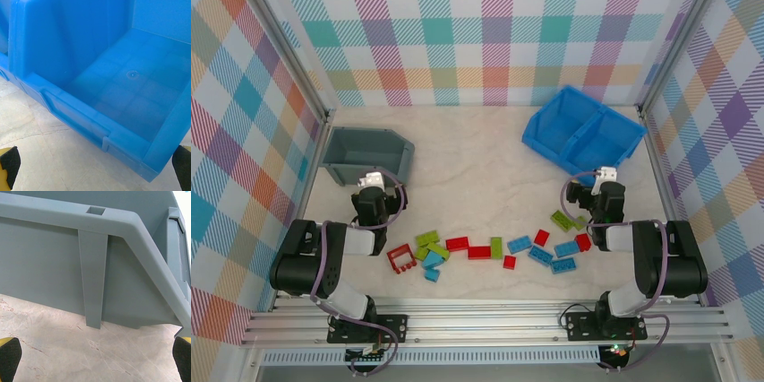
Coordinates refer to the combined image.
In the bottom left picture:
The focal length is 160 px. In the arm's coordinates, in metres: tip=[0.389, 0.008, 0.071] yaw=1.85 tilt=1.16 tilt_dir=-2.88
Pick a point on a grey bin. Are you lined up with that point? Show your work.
Grey bin: pixel (50, 262)
Spot straight below the gripper: (94, 367)
Offset right in the image: about -0.032 m
Offset up in the image: about 0.048 m
Image right, in the arm's axes = (cos(yaw), sin(yaw)) = (cos(1.85), sin(1.85)) = (-0.276, 0.961)
Image up, in the arm's axes = (-sin(yaw), cos(yaw)) = (-0.961, -0.276)
Move = offset right * image right + offset up * image up = -0.032 * (-0.276, 0.961) + 0.048 * (-0.961, -0.276) = (-0.037, -0.044) m
Goal = tip + move = (0.389, 0.008) + (-0.037, -0.044) = (0.352, -0.036) m
Length of the move = sqrt((-0.037)^2 + (-0.044)^2) = 0.057 m
Lined up (within 0.02 m)? 0.057 >= 0.02, so no
